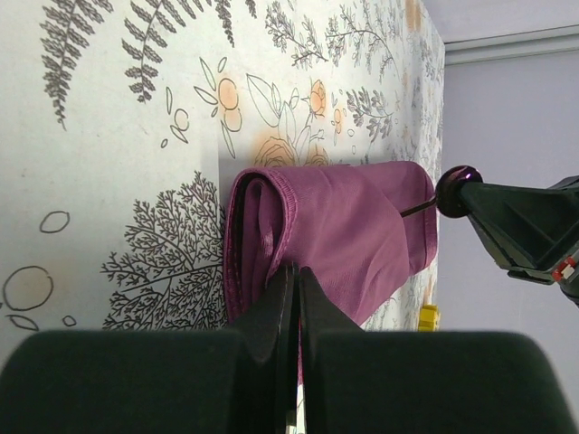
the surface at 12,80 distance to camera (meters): 0.073
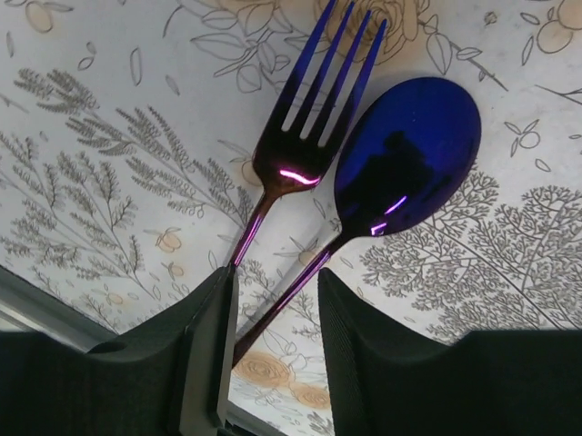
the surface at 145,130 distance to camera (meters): 0.147
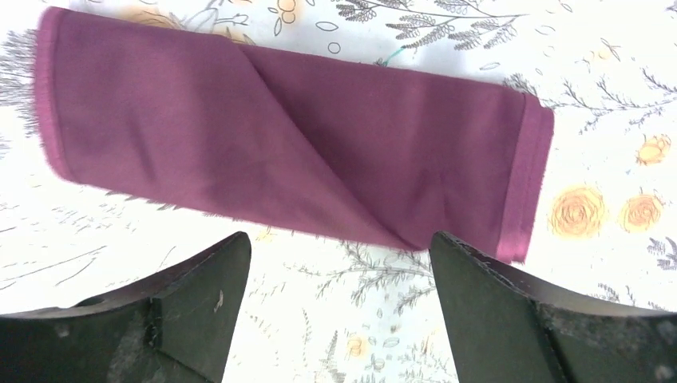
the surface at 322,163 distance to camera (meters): 0.180
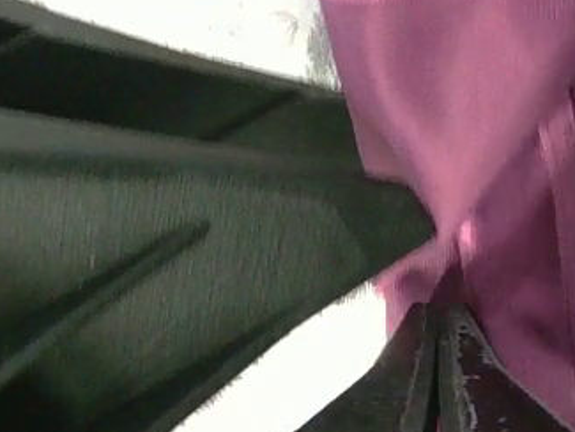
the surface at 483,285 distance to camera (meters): 0.126
